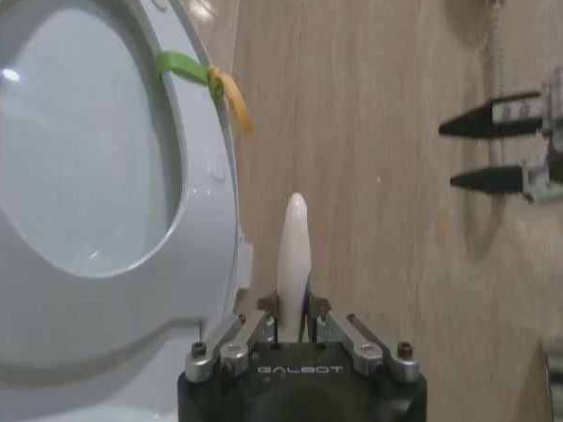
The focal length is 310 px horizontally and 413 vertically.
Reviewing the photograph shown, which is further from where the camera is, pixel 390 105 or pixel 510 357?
pixel 390 105

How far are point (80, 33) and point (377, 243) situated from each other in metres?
0.584

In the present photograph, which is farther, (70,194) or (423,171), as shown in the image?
(423,171)

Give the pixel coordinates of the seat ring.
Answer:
(211, 169)

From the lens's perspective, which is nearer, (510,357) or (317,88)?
(510,357)

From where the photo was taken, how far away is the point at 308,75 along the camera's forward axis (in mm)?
840

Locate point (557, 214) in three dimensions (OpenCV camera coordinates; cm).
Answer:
(44.9, 0.5, 49.7)

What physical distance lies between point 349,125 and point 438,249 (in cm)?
29.4

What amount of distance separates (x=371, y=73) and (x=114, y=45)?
541mm

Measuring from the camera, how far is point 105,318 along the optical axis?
0.327 metres

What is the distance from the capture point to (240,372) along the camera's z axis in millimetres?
119

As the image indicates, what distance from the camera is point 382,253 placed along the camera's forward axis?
2.142 ft

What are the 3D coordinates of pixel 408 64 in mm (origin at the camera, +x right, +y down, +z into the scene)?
(279, -241, 678)

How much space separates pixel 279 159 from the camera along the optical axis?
857 mm

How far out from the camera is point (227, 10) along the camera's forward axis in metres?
1.024

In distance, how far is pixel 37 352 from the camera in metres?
0.283

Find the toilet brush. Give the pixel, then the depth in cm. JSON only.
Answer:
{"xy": [298, 249], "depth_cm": 19.6}

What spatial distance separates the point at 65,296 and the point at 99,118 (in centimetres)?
19.1

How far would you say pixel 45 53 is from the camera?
366mm
